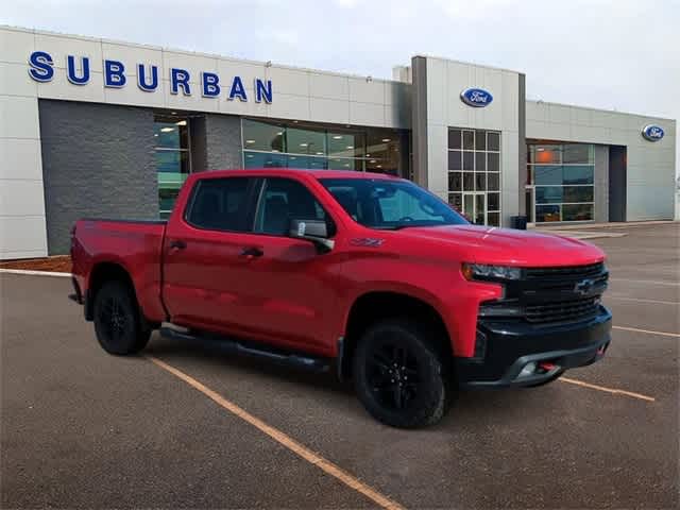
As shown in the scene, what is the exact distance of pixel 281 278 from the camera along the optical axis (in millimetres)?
4773

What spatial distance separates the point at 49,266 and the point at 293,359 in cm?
1516

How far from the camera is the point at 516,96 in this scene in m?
33.1

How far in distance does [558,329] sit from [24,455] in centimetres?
365

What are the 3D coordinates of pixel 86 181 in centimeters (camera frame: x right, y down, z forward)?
(-920, -268, 2123)

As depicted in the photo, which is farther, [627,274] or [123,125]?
[123,125]

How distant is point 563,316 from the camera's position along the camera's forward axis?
4.02m

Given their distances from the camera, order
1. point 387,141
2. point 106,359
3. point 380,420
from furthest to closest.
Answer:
point 387,141 > point 106,359 > point 380,420

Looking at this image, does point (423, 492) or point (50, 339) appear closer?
point (423, 492)

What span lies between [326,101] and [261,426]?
24217 millimetres

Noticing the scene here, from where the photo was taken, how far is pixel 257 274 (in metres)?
4.94

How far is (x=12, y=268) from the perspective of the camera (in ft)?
58.3

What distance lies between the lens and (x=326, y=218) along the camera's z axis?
15.2ft

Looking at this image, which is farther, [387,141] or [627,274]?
[387,141]

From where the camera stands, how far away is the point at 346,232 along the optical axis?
4.45 meters

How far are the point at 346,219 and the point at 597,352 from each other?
208 centimetres

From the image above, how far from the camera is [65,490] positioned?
3.40 meters

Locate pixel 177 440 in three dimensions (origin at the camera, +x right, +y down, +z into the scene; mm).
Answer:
(-1136, 1300, 4102)

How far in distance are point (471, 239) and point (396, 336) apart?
33.8 inches

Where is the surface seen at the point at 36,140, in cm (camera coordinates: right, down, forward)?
(-1026, -386, 1978)

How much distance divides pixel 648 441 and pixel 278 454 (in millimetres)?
2536

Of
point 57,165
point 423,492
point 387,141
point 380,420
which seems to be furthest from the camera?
point 387,141

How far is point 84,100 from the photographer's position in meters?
20.8
